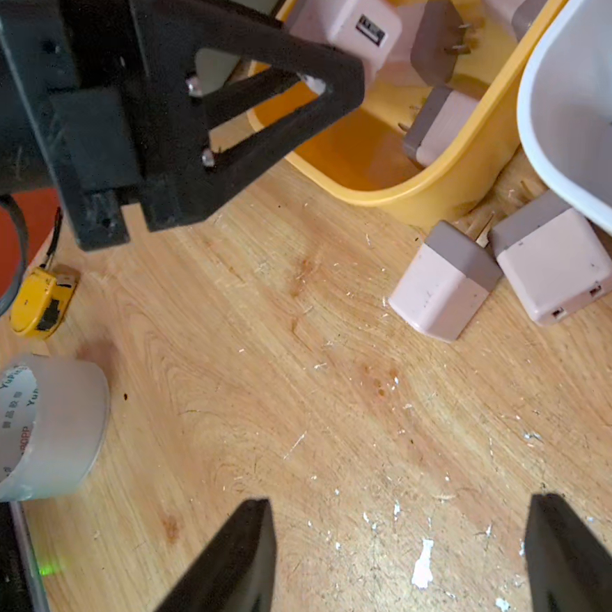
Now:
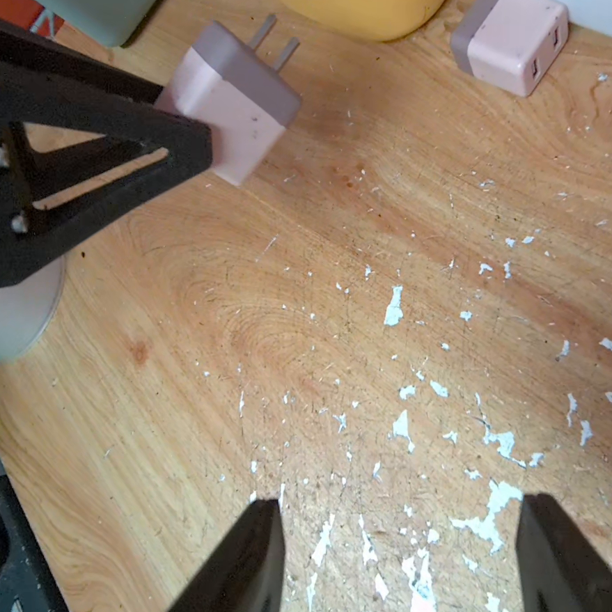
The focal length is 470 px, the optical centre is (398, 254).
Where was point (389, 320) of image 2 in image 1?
[417, 580]
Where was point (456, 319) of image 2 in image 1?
[491, 605]
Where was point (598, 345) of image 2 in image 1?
out of view
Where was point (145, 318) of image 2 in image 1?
[178, 491]
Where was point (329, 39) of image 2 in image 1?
hidden
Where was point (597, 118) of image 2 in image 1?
out of view
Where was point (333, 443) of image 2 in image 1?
out of view
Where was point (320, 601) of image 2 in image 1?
out of view
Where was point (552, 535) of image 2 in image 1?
on the gripper
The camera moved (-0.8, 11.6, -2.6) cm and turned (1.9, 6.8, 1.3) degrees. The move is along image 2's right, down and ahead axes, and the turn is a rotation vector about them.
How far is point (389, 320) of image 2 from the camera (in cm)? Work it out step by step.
In image 1: (417, 580)
Lens distortion: small, but non-square pixels can throw off triangulation
Depth ~ 23.7 cm
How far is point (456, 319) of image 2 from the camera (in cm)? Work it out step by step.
In image 1: (491, 605)
Lens distortion: small, but non-square pixels can throw off triangulation
Depth ~ 22.4 cm
